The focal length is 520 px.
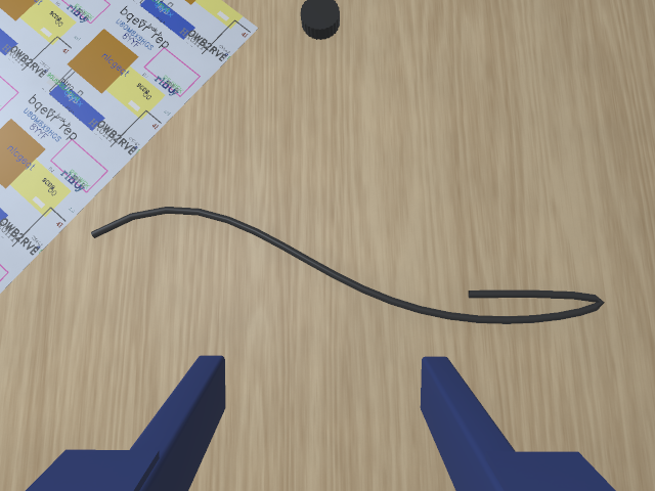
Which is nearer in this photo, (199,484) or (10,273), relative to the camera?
(199,484)

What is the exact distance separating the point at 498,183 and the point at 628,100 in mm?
121

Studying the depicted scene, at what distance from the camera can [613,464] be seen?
1.105ft

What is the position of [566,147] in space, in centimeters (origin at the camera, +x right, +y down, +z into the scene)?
(17.8, -7.3, 38.4)

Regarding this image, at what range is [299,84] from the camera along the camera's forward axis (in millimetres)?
403

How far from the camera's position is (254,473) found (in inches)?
13.50

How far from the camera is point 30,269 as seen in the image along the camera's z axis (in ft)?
1.241

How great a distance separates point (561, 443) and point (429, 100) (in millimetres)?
259

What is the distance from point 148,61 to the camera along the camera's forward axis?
16.19 inches

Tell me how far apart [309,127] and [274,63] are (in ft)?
0.201

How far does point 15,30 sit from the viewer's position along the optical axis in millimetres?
422

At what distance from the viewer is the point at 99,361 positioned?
1.188 ft

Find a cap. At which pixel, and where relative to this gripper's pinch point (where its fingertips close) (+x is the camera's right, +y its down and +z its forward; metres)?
[320,18], offset (-0.004, -0.221, 0.228)

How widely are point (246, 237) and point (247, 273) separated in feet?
0.087

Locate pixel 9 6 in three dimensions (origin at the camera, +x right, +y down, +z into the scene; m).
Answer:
(-0.262, -0.197, 0.427)

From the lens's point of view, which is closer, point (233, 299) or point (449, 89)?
point (233, 299)

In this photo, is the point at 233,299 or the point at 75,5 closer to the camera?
the point at 233,299

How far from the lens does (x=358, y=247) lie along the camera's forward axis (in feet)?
1.226
